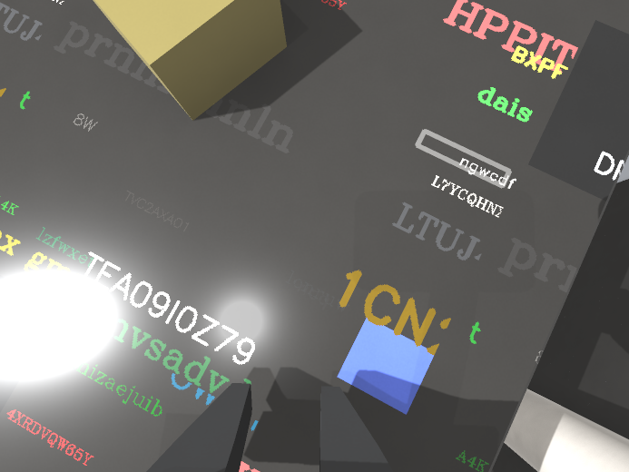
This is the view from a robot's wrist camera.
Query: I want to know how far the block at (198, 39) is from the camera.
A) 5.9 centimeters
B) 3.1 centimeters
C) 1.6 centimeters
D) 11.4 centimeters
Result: D)
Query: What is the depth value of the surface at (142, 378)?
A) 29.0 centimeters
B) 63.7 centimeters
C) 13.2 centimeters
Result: C)
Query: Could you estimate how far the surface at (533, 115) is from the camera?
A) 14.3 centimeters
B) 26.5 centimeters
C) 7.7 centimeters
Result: A)
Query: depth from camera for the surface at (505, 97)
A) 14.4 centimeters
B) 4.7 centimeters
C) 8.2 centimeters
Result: A)
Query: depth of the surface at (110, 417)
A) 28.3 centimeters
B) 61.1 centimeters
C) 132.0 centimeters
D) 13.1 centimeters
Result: D)
